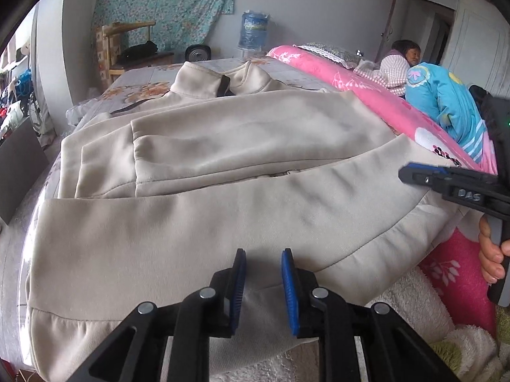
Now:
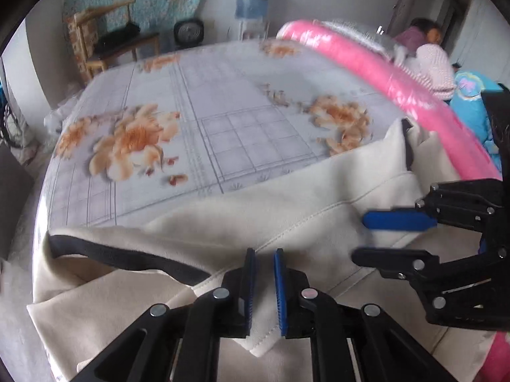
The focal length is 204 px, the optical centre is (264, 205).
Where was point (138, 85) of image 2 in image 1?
[158, 74]
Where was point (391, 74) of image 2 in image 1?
[337, 72]
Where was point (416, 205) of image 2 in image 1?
moved
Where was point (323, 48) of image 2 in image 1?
[293, 62]
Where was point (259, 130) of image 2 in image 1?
hidden
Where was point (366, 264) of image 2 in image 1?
moved
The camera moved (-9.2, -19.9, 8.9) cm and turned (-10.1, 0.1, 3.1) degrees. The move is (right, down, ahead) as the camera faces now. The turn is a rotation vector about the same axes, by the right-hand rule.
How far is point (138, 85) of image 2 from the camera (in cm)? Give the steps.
Match in image 1: (158, 74)
Lens distortion: too large to triangulate
Depth ~ 25.7 cm
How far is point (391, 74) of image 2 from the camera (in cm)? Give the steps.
Match in image 1: (337, 72)
Lens distortion: too large to triangulate
Depth ~ 33.0 cm
